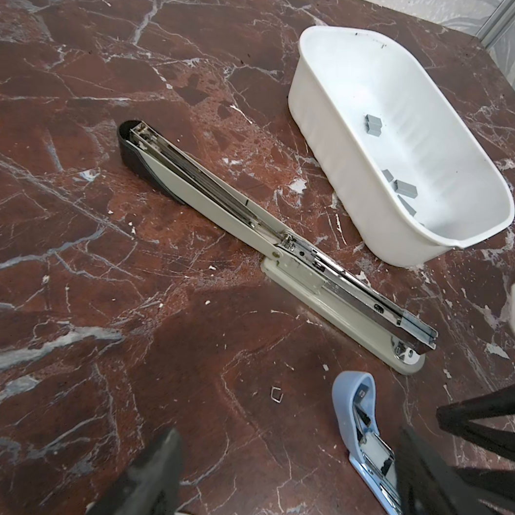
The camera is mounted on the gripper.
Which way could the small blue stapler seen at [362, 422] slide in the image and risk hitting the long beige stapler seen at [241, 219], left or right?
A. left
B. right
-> A
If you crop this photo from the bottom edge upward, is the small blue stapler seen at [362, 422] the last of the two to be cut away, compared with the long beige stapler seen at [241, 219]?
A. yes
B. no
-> B
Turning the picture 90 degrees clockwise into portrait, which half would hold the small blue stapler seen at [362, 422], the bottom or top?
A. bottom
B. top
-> A
